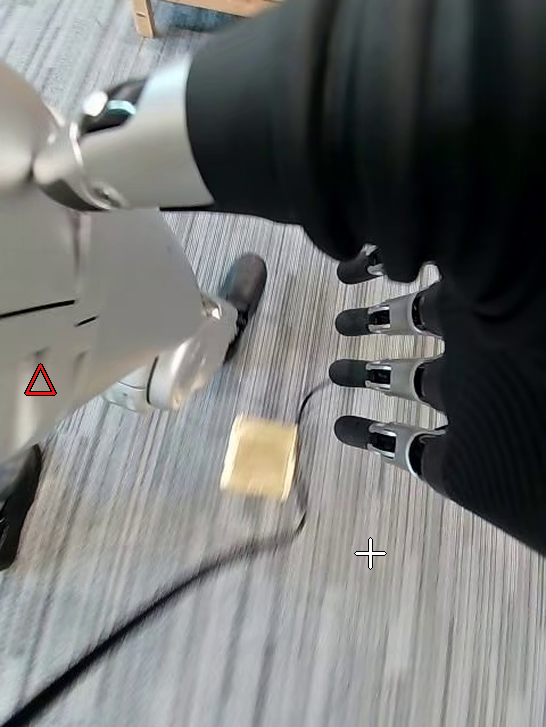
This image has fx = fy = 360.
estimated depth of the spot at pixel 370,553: 53.8 centimeters
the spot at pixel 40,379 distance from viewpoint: 11.2 centimeters
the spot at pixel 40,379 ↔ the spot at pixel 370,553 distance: 57.2 centimeters
